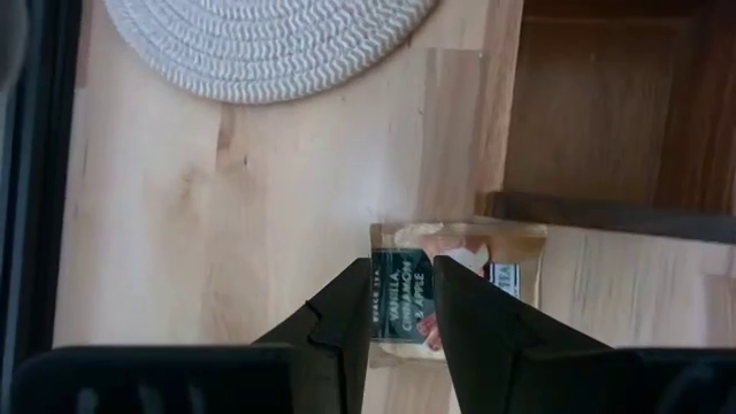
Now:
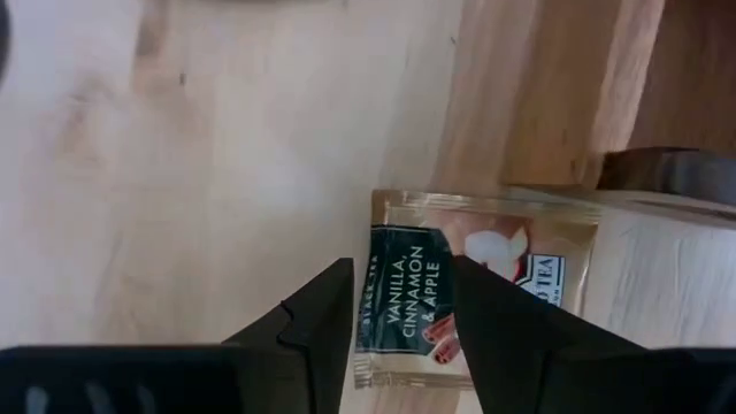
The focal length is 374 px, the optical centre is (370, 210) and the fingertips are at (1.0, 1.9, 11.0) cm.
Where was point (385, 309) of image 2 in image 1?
[388, 309]
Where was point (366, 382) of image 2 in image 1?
[378, 364]
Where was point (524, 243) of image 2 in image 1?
[487, 255]
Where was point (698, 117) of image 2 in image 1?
[611, 147]
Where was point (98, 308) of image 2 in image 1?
[201, 313]
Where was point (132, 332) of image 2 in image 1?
[224, 329]
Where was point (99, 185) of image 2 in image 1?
[198, 235]
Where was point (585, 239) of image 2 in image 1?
[536, 249]
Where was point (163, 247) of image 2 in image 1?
[239, 272]
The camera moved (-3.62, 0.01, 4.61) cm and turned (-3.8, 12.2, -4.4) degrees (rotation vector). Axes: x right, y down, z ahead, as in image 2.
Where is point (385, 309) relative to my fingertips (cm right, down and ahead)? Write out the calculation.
Match in image 1: (388, 309)
Lens distortion: small
Corrected for the turn = (388, 309) rotated by (3.8, -12.2, 4.4) degrees = (301, 282)
Parallax in x = 301 − 385 = -84 px
Pixels from centre = 301 − 370 = -69 px
Depth = (focal length × move right − pixels from centre × move ahead) / parallax = (374 × (-3.62) − (-69) × 4.61) / (-84) = (-1353.88 − (-318.09)) / (-84) = -1035.79 / (-84) = 12.3 cm
Right of the camera = (x − centre x) × depth / focal length = (385 − 370) × 12.3 / 374 = 0.5 cm
Down from the camera = (y − centre y) × depth / focal length = (309 − 210) × 12.3 / 374 = 3.3 cm
Offset = (right, down, depth) − fingertips = (0.5, 3.3, 12.3) − (1.0, 1.9, 11.0) = (-0.5, 1.4, 1.3) cm
Would the fingertips close on that exact spot? maybe
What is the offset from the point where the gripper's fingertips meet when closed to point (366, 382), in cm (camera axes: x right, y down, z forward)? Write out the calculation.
Match in image 1: (378, 364)
Lens distortion: small
Corrected for the turn = (378, 364) rotated by (3.8, -12.2, 4.4) degrees = (287, 336)
Parallax in x = 287 − 366 = -79 px
Pixels from centre = 287 − 370 = -83 px
Depth = (focal length × move right − pixels from centre × move ahead) / parallax = (374 × (-3.62) − (-83) × 4.61) / (-79) = (-1353.88 − (-382.63)) / (-79) = -971.25 / (-79) = 12.3 cm
Right of the camera = (x − centre x) × depth / focal length = (366 − 370) × 12.3 / 374 = -0.1 cm
Down from the camera = (y − centre y) × depth / focal length = (382 − 210) × 12.3 / 374 = 5.7 cm
Offset = (right, down, depth) − fingertips = (-0.1, 5.7, 12.3) − (1.0, 1.9, 11.0) = (-1.1, 3.8, 1.3) cm
Would the fingertips close on that exact spot? no
